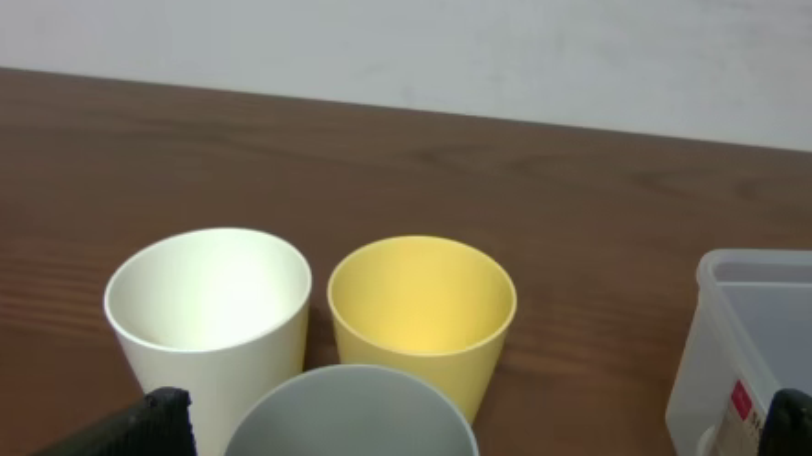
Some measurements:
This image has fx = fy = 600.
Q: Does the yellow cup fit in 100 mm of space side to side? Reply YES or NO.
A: YES.
